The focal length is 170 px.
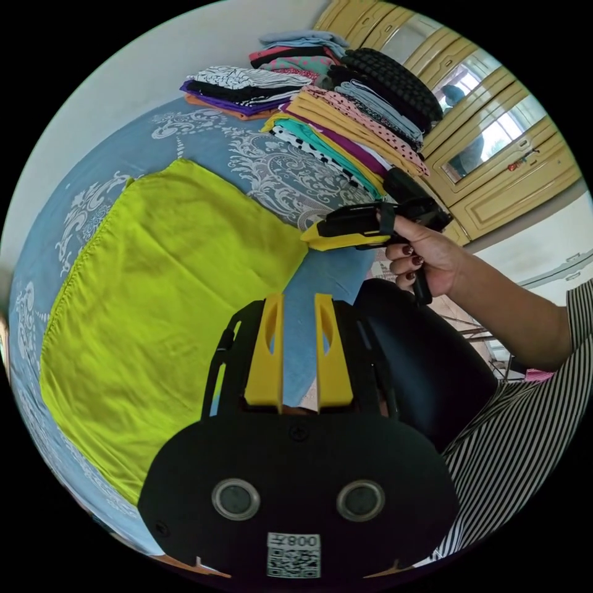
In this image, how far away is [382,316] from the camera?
31.7 cm

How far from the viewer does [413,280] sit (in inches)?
8.29

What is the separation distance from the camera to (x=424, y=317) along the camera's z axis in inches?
11.51

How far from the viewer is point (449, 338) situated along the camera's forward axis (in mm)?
257

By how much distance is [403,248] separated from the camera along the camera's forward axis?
0.196 m
